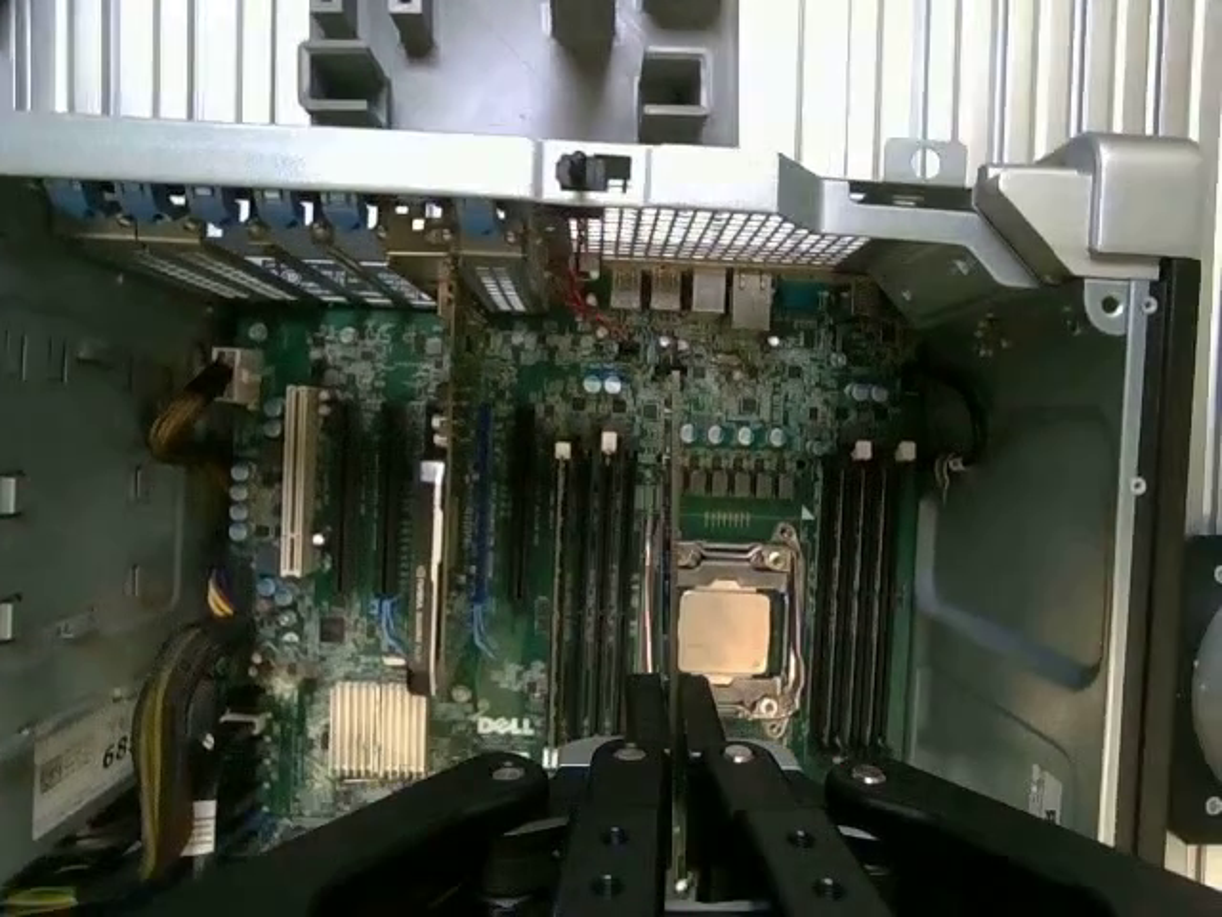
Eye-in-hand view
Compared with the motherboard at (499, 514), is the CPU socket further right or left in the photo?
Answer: right
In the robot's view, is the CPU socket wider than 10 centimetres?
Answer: no
